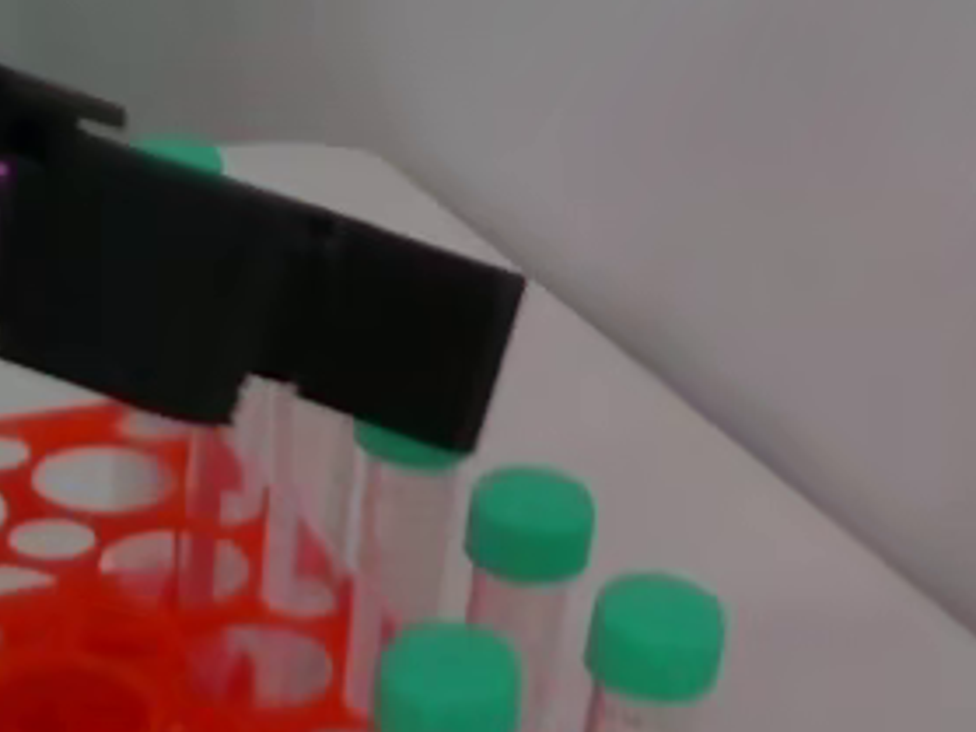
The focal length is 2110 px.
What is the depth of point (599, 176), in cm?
69.9
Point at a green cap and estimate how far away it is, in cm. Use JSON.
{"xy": [659, 628], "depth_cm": 31.3}
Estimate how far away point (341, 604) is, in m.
0.400
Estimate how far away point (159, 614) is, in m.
0.418
